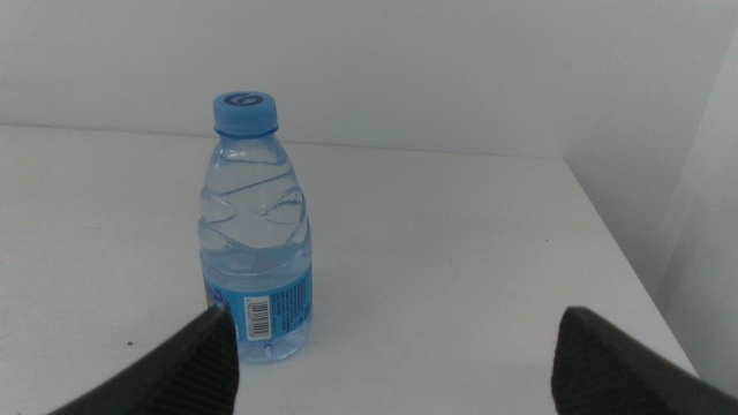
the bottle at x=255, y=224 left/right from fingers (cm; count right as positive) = -7.0
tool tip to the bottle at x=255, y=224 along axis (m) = 0.165
